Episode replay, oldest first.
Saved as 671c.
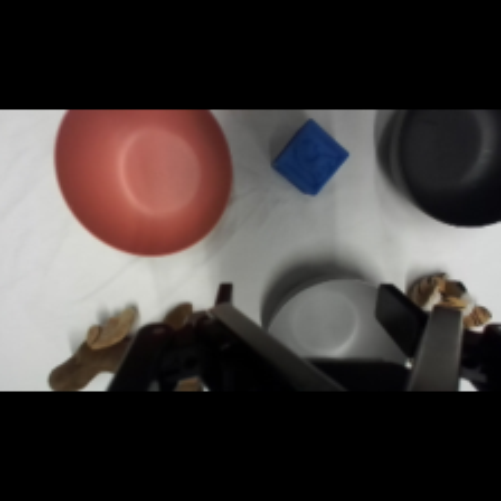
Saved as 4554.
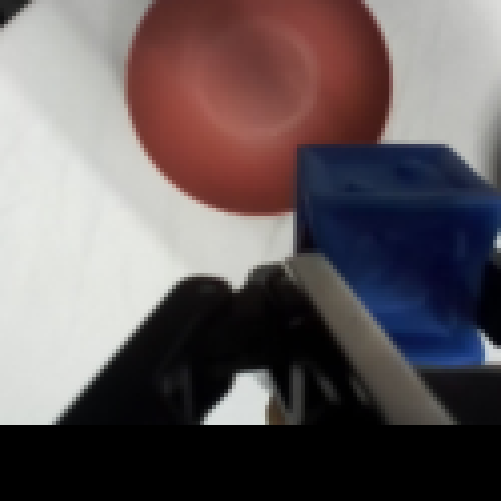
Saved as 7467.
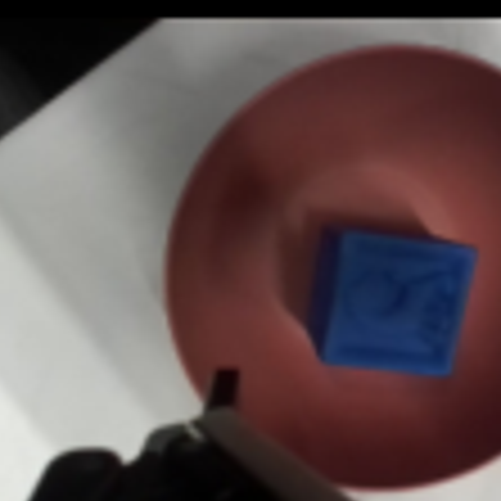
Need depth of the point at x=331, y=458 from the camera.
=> 22.4 cm
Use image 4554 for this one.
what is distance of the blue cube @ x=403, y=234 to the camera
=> 12.2 cm
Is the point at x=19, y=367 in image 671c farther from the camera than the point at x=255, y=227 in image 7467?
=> Yes
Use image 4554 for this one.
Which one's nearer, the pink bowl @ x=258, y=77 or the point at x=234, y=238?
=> The pink bowl @ x=258, y=77
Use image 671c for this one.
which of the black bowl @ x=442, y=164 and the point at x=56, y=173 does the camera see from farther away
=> The black bowl @ x=442, y=164
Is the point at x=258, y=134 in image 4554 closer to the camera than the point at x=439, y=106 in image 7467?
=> No
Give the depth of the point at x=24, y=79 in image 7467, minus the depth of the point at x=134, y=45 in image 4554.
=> 90.3 cm
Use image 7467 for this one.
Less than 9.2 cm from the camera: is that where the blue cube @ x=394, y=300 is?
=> No
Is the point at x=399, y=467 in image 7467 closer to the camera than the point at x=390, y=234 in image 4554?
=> No
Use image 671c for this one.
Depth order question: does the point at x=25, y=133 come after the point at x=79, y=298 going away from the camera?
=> No
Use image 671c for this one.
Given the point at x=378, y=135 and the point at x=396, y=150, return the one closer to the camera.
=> The point at x=396, y=150
